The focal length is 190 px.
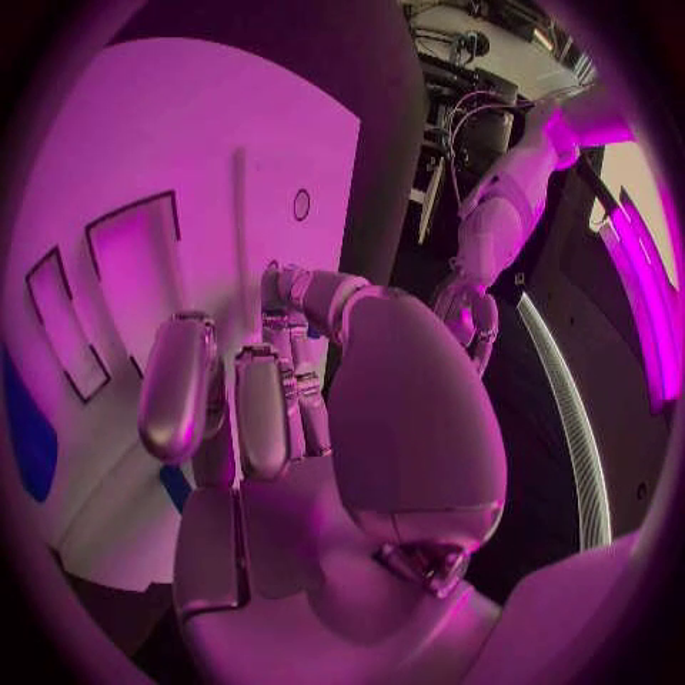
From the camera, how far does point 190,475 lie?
0.123 meters

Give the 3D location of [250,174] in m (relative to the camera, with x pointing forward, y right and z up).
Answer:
(0.094, -0.054, 0.083)

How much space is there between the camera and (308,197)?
0.490 ft

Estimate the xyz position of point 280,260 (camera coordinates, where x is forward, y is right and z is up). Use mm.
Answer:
(150, -48, 54)

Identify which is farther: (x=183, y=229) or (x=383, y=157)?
(x=383, y=157)

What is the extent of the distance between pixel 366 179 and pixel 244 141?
0.197 metres

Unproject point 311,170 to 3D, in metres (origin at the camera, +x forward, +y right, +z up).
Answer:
(0.138, -0.022, 0.117)

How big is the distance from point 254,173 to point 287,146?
0.109ft

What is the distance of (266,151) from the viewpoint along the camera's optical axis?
9.5 centimetres

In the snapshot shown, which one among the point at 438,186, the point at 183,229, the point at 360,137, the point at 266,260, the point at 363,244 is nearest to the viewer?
the point at 183,229

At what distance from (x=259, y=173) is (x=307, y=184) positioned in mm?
53

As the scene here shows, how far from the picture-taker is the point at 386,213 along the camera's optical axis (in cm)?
36.1

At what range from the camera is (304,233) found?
16.4 centimetres

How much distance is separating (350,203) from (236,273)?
0.168m

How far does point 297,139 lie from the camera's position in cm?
11.0

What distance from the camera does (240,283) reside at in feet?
0.404

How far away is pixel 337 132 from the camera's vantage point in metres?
0.142

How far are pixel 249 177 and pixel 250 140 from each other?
0.75 inches

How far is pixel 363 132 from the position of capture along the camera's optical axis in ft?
0.579

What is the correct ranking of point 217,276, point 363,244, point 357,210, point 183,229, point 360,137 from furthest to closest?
point 363,244
point 357,210
point 360,137
point 217,276
point 183,229

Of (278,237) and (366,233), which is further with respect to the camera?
(366,233)

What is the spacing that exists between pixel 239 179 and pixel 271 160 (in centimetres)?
2.8

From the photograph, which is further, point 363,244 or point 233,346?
point 363,244
